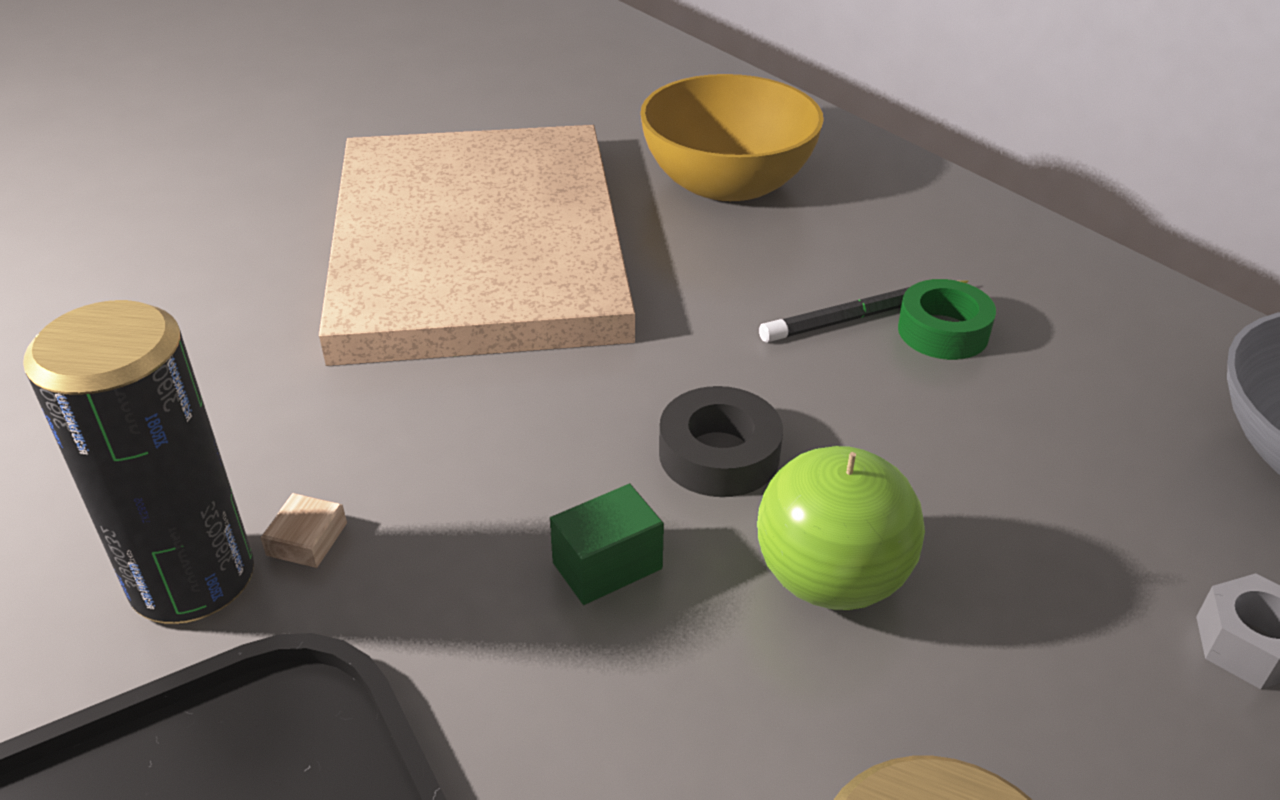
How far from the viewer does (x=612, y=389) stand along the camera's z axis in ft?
1.939

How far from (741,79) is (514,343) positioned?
283 millimetres

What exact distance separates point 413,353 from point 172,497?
0.647 feet

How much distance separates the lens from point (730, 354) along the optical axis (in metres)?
0.615

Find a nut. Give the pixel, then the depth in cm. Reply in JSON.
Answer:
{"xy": [1238, 639], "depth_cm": 44.6}

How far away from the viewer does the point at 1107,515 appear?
524 millimetres

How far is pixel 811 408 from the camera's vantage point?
58.1 centimetres

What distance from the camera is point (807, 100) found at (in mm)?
743

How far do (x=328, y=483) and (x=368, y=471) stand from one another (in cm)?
1.9

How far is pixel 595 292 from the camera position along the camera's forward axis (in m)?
0.621

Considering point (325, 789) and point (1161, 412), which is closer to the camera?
point (325, 789)

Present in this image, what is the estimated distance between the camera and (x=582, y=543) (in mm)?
467

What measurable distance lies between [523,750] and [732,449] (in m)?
0.174

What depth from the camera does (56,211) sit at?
72.3 centimetres

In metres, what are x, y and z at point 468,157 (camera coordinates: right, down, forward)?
(-0.113, -0.159, 0.737)

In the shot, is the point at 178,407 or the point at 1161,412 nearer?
the point at 178,407

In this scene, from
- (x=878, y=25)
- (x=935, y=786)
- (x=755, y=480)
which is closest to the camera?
(x=935, y=786)

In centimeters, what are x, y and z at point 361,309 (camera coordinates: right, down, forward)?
(-15.1, -4.9, 60.7)
